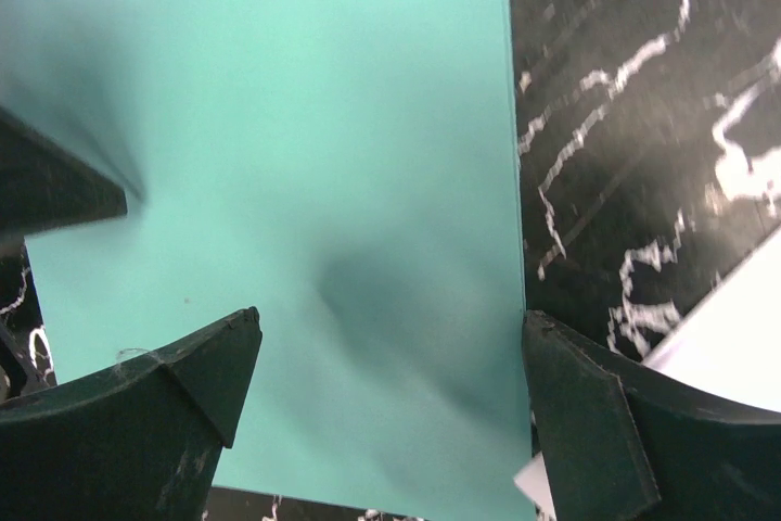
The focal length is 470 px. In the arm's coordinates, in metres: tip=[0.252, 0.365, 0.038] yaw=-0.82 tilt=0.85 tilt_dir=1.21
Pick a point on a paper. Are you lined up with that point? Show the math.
Paper: pixel (296, 124)
Where the gripper would land if it went straight down: (412, 308)
Error right in the image ≈ -0.044 m
Error up in the image ≈ 0.066 m
Image right, in the arm's axes = (cos(yaw), sin(yaw)) = (cos(-0.82), sin(-0.82)) = (0.682, -0.731)
Image up, in the arm's axes = (-sin(yaw), cos(yaw)) = (0.731, 0.682)
Move = error right × image right + error up × image up = -0.044 × (0.682, -0.731) + 0.066 × (0.731, 0.682) = (0.018, 0.077) m
Goal = tip + move = (0.252, 0.365) + (0.018, 0.077) = (0.270, 0.442) m
Distance to move = √(0.018² + 0.077²) = 0.079 m
Lined up (within 0.02 m)? 0.079 ≥ 0.02, so no
